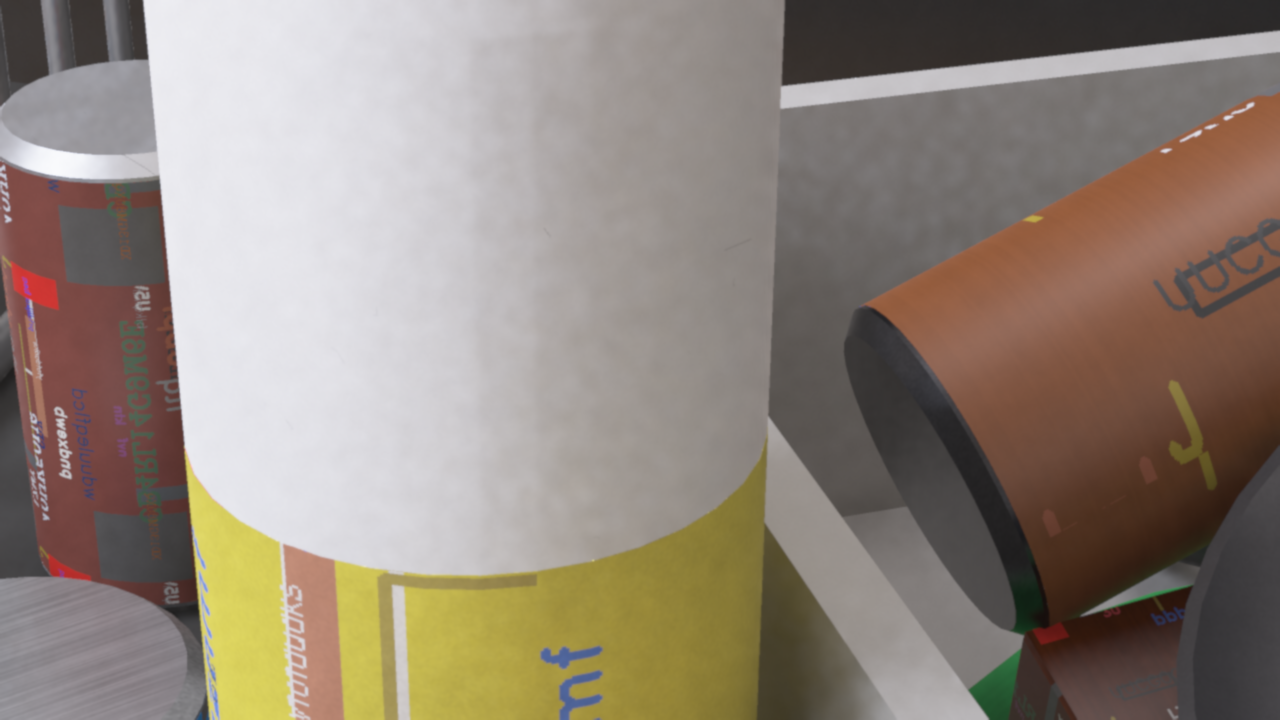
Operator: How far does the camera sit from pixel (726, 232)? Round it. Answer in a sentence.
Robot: Pixel (726, 232) has a depth from the camera of 13 inches.
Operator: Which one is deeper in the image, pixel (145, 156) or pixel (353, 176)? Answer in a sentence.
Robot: Out of pixel (353, 176) and pixel (145, 156), the one further from the camera is pixel (145, 156).
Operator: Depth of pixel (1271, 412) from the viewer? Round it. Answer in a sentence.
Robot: Pixel (1271, 412) appears at a camera distance of 18 inches.
